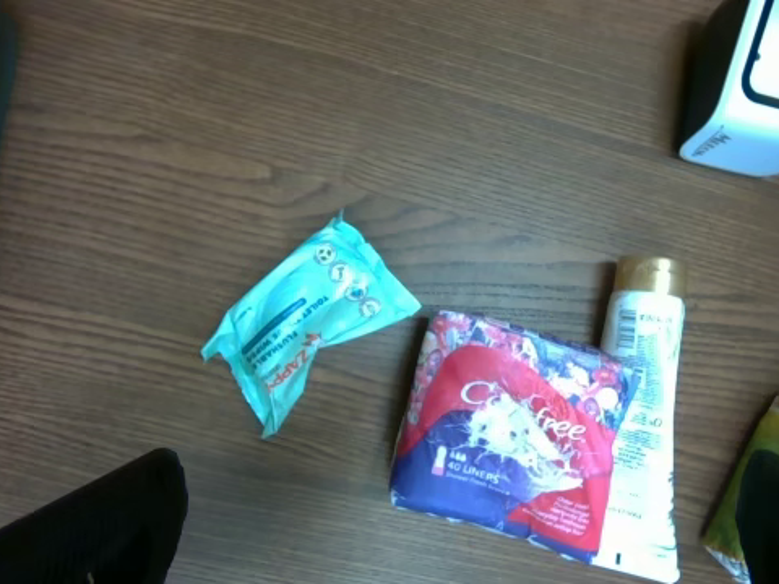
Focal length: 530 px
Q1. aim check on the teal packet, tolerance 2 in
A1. no

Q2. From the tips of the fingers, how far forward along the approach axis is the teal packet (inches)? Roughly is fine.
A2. about 9 in

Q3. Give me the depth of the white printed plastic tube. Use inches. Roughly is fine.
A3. about 13 in

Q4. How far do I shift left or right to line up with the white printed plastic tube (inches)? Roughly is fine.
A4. right 5 in

